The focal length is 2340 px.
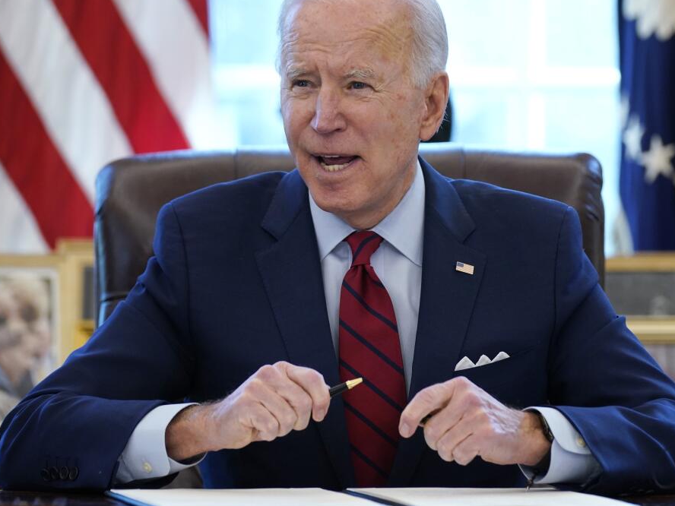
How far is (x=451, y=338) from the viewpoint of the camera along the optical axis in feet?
12.6

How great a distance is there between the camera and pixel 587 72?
7.48 meters

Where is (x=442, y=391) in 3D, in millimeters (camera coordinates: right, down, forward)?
(139, 184, 3095)

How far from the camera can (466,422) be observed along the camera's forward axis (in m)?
3.11

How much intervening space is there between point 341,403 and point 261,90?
12.1 ft

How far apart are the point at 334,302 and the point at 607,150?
3.59 m

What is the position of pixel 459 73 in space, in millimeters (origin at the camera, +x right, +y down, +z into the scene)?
(388, -572, 7419)

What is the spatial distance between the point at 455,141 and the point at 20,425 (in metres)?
3.95

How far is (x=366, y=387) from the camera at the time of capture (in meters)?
3.81

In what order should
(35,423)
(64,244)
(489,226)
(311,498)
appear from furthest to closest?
(64,244) → (489,226) → (35,423) → (311,498)

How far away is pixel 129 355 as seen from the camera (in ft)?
12.3

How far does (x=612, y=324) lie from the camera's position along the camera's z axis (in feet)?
13.0

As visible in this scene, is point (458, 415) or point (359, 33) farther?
point (359, 33)

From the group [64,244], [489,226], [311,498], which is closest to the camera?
[311,498]

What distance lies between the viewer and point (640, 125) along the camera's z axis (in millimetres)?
7012

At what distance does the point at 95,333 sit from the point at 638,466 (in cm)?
105

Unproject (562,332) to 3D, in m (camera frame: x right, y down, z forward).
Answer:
(0.39, 0.14, 4.01)

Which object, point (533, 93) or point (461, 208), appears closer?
point (461, 208)

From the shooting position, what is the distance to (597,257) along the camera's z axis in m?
4.53

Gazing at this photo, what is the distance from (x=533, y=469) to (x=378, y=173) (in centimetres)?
73

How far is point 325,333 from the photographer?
3793 mm

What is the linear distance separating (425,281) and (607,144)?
11.7 feet
